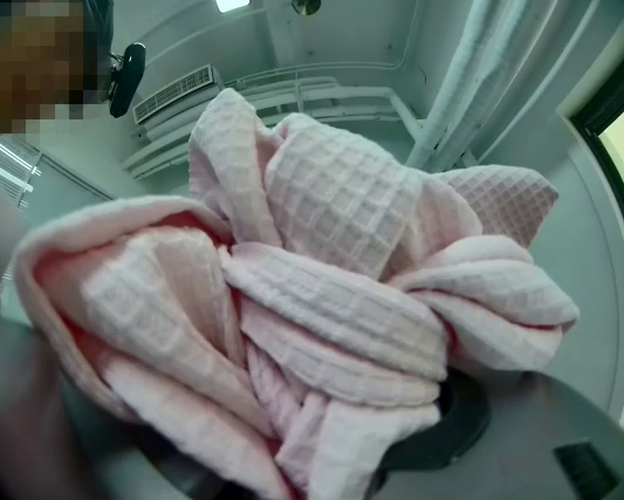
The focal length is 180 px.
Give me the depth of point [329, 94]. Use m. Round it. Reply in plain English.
The distance between the lens and point [329, 94] is 1.15 m.
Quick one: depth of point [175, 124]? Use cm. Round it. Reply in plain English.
Point [175, 124] is at a depth of 113 cm.
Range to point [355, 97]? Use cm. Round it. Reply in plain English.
The z-distance from the camera to point [355, 97] is 125 cm.
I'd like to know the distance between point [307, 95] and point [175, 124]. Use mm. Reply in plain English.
Measured point to point, point [307, 95] and point [175, 124] are 1164 mm apart.
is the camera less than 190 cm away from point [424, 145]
yes
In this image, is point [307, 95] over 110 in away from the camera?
no
